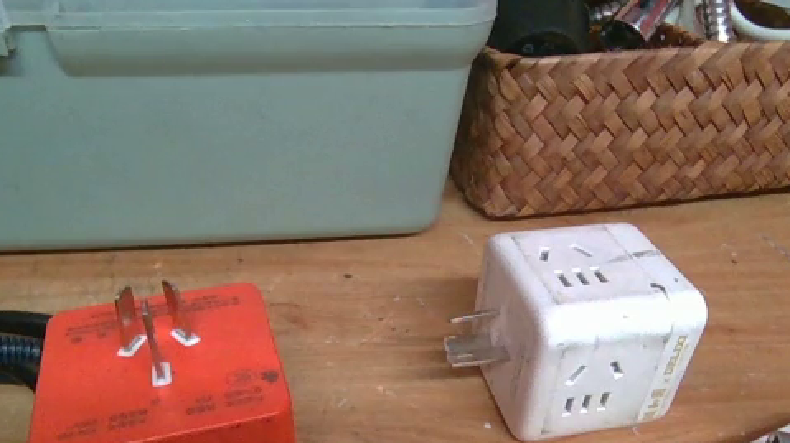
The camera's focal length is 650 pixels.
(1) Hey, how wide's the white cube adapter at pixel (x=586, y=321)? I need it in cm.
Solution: 8.5
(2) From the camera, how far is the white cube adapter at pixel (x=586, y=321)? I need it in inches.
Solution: 7.6
